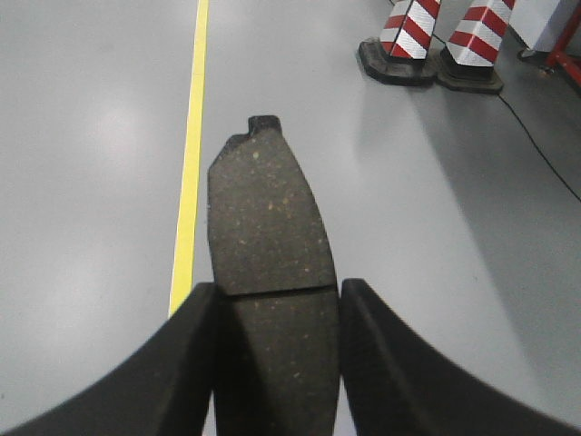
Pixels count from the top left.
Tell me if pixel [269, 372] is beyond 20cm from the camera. No
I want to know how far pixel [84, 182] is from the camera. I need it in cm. 145.6cm
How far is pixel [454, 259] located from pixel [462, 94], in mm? 1075mm
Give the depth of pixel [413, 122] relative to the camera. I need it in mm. 2002mm
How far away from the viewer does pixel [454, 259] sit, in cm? 150.1cm
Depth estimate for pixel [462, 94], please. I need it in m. 2.233m
